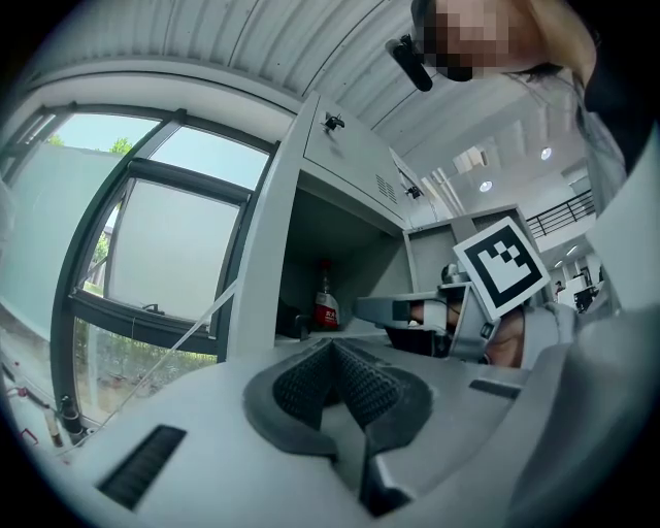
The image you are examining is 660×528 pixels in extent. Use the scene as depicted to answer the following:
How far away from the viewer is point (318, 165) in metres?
0.213

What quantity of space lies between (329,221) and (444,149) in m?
1.736

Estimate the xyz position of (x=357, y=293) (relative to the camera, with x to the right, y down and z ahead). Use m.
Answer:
(0.073, 0.083, 0.421)

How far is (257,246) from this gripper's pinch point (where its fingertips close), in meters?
0.100

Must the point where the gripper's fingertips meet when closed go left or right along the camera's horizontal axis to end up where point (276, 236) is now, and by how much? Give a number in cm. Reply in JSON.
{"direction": "left", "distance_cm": 5.9}

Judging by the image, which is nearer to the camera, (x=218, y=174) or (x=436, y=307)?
(x=436, y=307)

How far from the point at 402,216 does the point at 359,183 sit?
141 mm

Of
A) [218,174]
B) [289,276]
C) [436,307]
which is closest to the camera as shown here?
[436,307]

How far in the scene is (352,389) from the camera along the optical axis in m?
0.077

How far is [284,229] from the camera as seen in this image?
5.83 inches

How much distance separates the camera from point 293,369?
0.217 feet

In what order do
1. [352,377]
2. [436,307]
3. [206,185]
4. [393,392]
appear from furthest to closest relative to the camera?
[206,185] → [436,307] → [352,377] → [393,392]

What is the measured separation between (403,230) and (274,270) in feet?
0.946

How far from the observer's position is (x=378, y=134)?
132.0cm

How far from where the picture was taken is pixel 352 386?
0.077m

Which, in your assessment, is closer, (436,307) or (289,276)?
(436,307)

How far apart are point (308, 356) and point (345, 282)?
0.396 m

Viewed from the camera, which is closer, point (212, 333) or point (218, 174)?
point (212, 333)

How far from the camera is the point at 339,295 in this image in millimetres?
480

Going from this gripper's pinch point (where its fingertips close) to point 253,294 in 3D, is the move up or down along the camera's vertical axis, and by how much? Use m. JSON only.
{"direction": "up", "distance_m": 0.029}

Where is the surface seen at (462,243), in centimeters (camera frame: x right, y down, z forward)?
(10.7, -1.6, 10.4)

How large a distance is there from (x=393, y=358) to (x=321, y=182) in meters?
0.223

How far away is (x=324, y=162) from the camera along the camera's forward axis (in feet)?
0.738

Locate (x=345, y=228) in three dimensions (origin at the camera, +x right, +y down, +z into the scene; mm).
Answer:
(36, -83, 362)

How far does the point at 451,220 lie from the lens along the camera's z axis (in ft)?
0.852

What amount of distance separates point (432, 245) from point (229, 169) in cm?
131.5

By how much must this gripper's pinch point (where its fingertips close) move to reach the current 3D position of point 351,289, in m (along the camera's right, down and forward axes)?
(0.051, 0.022, 0.335)
